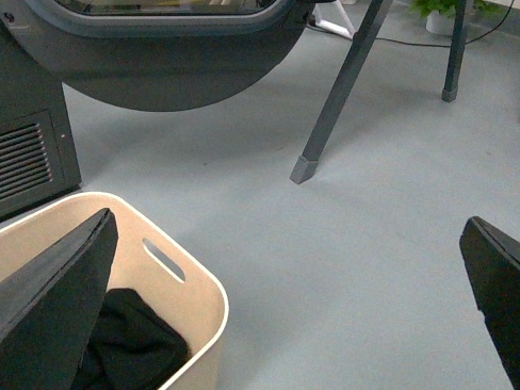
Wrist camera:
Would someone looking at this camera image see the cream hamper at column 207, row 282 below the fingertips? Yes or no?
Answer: yes
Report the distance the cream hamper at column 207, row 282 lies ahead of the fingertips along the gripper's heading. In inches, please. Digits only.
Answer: 9.8
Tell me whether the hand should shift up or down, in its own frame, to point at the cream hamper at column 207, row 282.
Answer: down
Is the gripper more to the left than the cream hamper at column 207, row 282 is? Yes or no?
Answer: no
